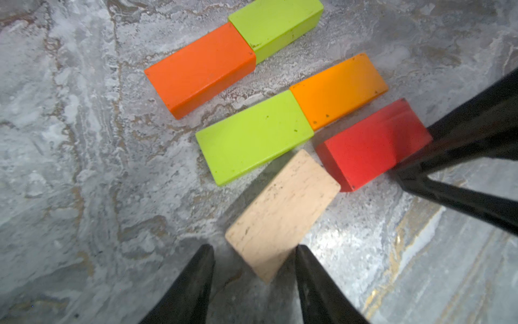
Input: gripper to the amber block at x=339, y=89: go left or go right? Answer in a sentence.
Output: From the hand's current position, the amber block at x=339, y=89 is to the right.
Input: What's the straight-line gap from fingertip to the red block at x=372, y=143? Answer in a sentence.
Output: The straight-line distance between the gripper tips and the red block at x=372, y=143 is 81 mm.
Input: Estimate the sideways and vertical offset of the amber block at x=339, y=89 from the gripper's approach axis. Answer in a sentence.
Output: The sideways and vertical offset from the gripper's axis to the amber block at x=339, y=89 is 46 mm right and 72 mm up.
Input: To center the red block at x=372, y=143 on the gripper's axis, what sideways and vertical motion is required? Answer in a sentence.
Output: The alignment correction needed for the red block at x=372, y=143 in the gripper's own frame is 59 mm right and 51 mm up.
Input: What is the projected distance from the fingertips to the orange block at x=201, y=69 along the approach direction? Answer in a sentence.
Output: Ignoring sideways offset, the orange block at x=201, y=69 is ahead of the fingertips along the gripper's axis by 42 mm.
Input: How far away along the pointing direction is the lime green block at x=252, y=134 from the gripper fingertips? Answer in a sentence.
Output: Along where the gripper points, the separation between its tips and the lime green block at x=252, y=134 is 23 mm.
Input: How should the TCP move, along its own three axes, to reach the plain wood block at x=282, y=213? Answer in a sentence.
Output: The move that takes the tool tip to the plain wood block at x=282, y=213, in its own frame, is 13 mm right, 26 mm up and 1 mm forward.
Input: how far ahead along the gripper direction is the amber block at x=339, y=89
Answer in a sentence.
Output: Counting only the direction the gripper points, the amber block at x=339, y=89 is ahead of the jaw tips by 42 mm.
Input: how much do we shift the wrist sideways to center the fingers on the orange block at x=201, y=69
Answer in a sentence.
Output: Compared with the fingertips, the orange block at x=201, y=69 sits off to the side by 29 mm left.
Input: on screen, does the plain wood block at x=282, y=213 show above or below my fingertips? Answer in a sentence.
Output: The plain wood block at x=282, y=213 appears above the fingertips in the shot.
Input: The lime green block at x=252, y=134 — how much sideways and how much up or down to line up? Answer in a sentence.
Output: The planar move that aligns the end effector with the lime green block at x=252, y=134 is 1 mm left and 55 mm up.
